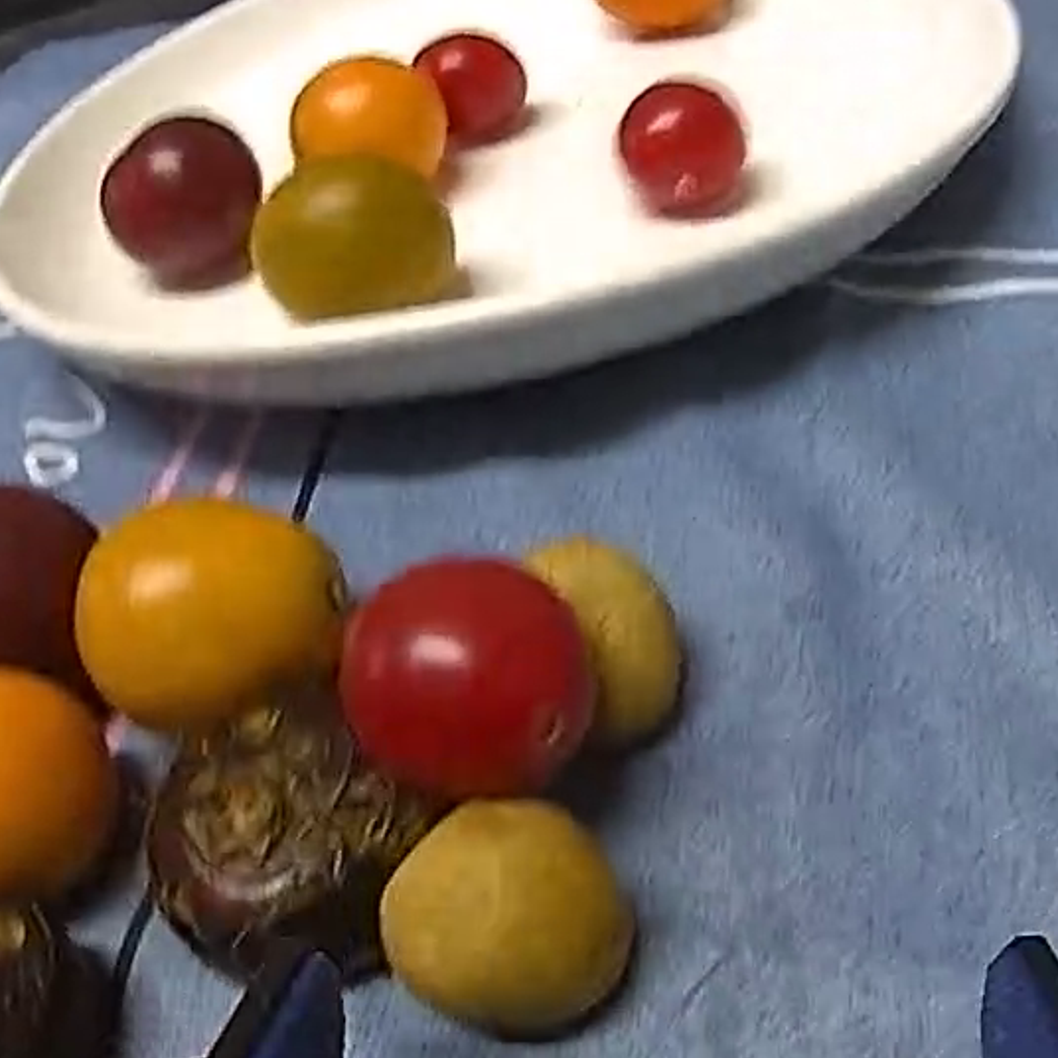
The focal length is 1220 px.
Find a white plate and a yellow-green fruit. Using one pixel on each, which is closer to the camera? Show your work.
White plate: pixel (861, 48), depth ≈ 29.2 cm
Yellow-green fruit: pixel (512, 930), depth ≈ 13.1 cm
Comparison: 13.1 < 29.2
Closer: yellow-green fruit
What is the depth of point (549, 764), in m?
0.140
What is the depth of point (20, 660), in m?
0.170
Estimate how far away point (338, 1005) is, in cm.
11.1
